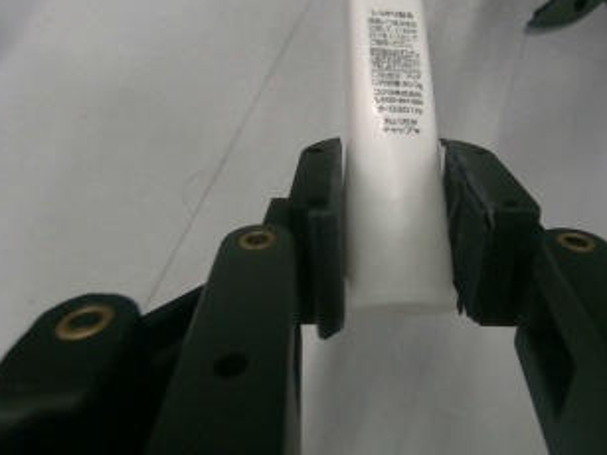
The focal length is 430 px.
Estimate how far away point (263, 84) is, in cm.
16.6
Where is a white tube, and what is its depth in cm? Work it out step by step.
Location: (390, 129)
Opposite edges: (346, 146), (437, 146)
Apparent span = 437 - 346 = 91 px
Real span ~ 1.8 cm
Depth = focal length * real span / apparent span = 430 * 1.8 / 91 = 8.5 cm
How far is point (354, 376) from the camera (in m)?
0.140
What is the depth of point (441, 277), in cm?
8.0
